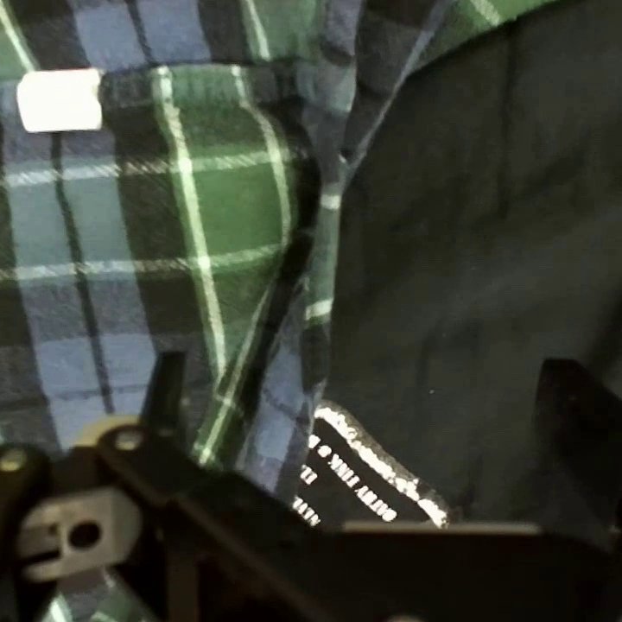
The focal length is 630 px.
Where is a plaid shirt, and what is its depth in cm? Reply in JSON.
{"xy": [66, 253], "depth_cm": 19.9}
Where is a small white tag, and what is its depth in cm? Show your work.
Location: (59, 93)
Edges: (17, 103), (98, 98)
Size in pixels = sqrt((98 - 17)**2 + (103 - 98)**2) = 81 px
Real size ~ 2.5 cm
Depth = focal length * real size / size in pixels = 630 * 2.5 / 81 = 19.4 cm
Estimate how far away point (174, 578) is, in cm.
9.7
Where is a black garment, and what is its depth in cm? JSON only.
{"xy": [573, 225], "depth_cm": 21.5}
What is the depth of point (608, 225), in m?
0.212
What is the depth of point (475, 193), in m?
0.220
